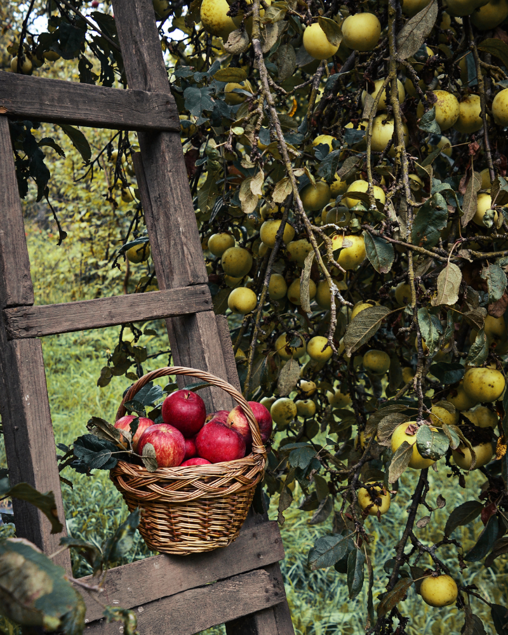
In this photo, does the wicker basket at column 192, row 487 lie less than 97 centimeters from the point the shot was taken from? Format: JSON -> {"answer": false}
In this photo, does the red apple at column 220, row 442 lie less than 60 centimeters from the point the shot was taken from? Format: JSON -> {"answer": false}
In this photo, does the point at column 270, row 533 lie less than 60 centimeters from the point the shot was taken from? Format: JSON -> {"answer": false}
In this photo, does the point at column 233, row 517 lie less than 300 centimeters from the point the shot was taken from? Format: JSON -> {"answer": true}
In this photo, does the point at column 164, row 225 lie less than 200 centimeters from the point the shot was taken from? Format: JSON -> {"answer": true}
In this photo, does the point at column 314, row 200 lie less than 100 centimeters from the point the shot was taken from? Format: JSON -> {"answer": false}
